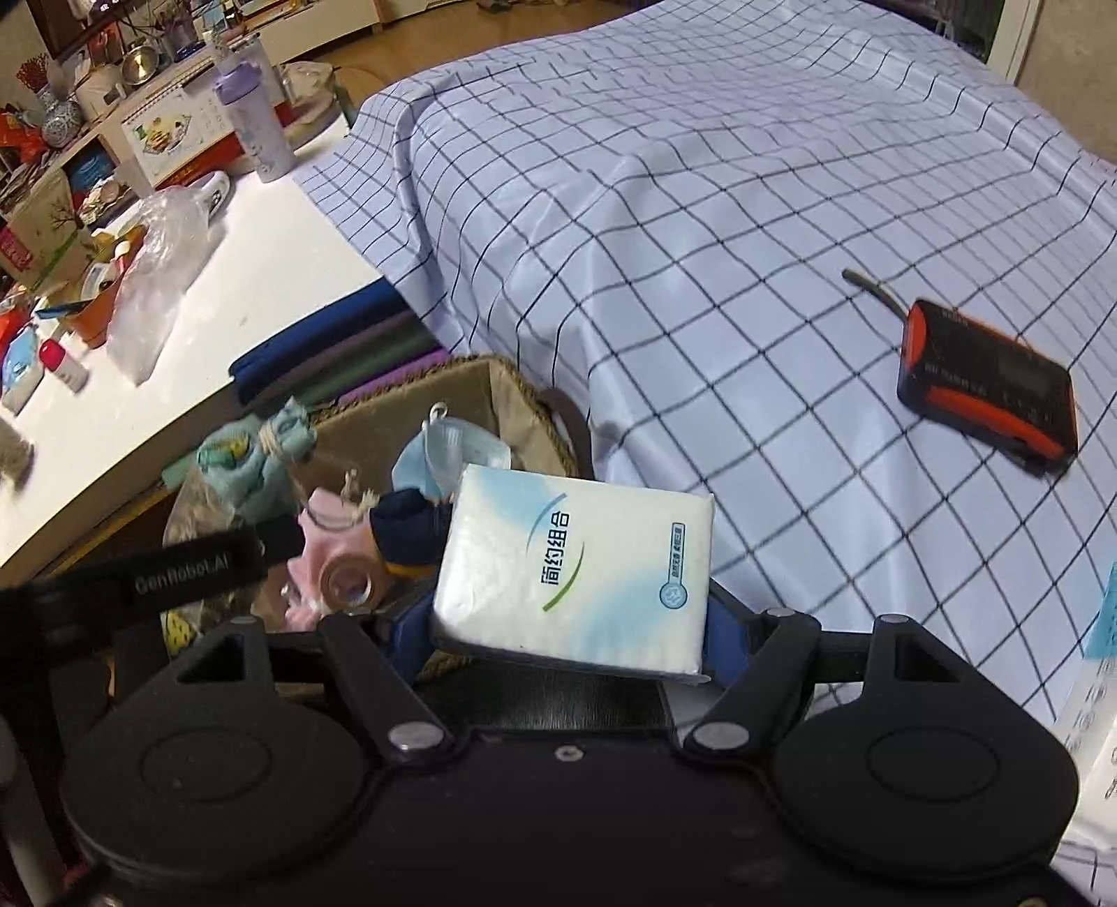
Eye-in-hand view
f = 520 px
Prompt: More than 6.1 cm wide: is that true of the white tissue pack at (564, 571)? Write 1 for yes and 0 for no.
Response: 0

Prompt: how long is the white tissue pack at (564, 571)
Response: 6.4 cm.

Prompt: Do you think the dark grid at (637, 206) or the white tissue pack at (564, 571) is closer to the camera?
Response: The white tissue pack.

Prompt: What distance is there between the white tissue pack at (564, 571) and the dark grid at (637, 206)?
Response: 27.8 cm.

